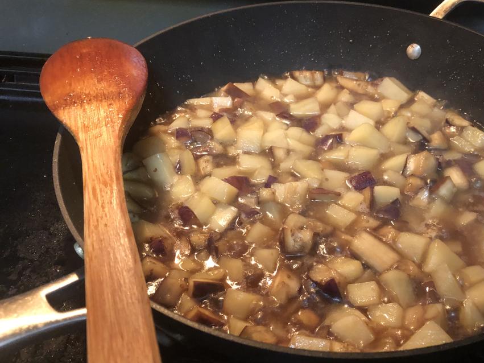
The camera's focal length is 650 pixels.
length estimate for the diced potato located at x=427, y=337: 2.8 cm
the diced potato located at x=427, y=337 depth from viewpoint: 36.7 cm
